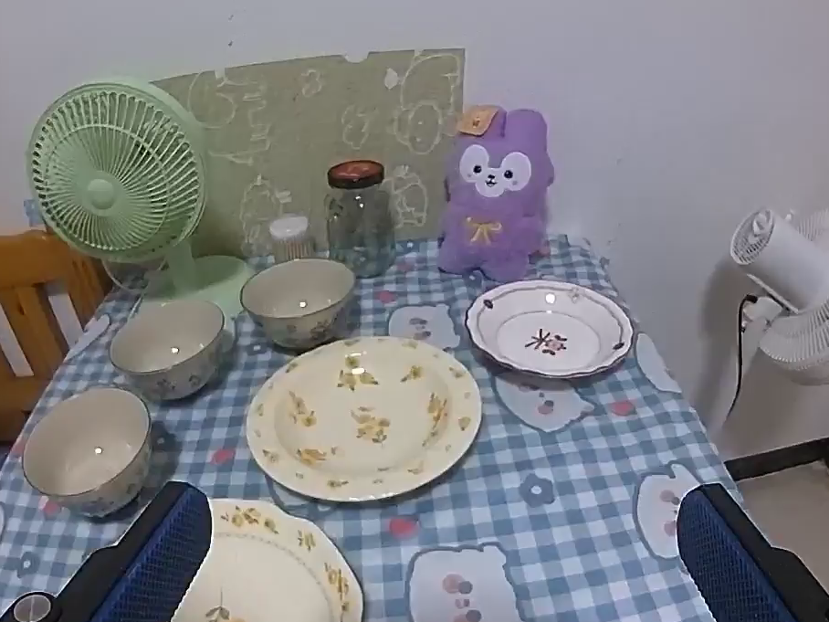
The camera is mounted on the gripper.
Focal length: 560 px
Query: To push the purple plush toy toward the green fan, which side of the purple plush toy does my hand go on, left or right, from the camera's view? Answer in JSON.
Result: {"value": "right"}
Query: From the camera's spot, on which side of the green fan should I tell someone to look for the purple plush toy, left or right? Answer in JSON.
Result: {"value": "right"}
